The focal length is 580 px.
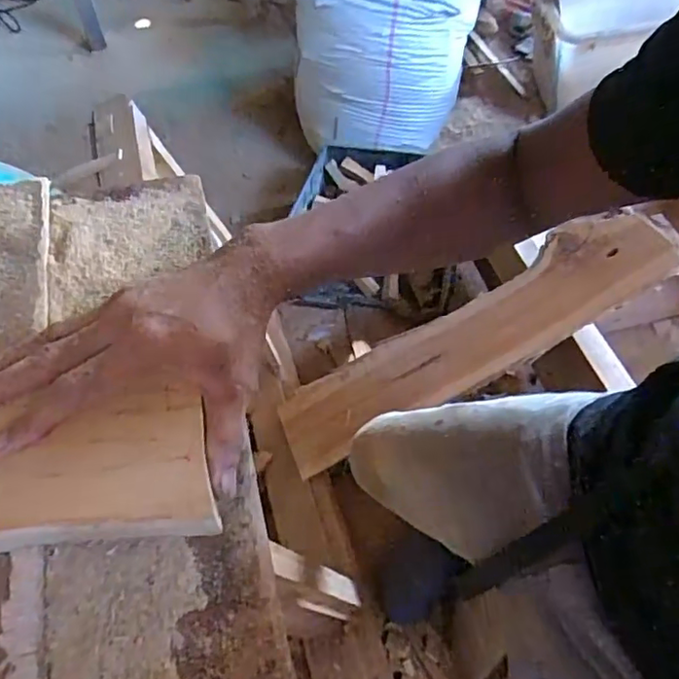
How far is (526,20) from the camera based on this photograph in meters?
1.800

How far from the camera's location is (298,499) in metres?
1.062

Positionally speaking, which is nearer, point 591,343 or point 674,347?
point 591,343

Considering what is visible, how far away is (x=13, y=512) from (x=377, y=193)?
11.61 inches

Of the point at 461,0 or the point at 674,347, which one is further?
the point at 674,347

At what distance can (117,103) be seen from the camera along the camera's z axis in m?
1.021

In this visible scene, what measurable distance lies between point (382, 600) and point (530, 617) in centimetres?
52.2

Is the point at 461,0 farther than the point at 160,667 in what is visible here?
Yes

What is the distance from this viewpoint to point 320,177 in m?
1.394

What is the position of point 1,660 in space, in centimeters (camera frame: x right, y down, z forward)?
(-16.3, 15.2, 29.6)

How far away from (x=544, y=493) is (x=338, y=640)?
1.849 ft

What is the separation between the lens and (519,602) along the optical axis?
547mm

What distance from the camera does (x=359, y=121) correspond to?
56.61 inches

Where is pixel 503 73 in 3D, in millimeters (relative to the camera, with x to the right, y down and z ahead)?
(518, -845, 1757)

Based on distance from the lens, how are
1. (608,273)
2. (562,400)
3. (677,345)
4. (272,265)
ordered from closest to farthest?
1. (272,265)
2. (562,400)
3. (608,273)
4. (677,345)

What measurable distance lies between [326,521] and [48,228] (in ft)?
2.450

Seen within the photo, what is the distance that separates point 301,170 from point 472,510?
4.344 ft

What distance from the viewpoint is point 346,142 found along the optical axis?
1.488 m

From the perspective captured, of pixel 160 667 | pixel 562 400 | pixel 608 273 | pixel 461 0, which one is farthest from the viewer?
pixel 461 0

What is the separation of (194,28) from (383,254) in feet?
6.455

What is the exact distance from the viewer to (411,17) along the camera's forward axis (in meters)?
1.205

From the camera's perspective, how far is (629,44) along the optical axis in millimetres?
1380

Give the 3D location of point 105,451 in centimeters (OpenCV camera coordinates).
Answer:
(-12.8, 5.9, 32.3)
